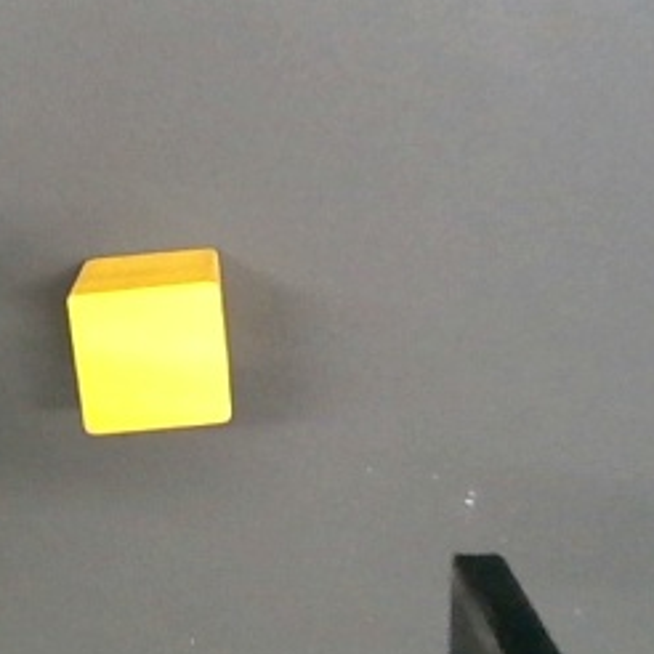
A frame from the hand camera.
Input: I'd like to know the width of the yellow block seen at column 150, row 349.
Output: 1.9 in.
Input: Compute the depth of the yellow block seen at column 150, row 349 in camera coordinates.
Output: 13.3 in.
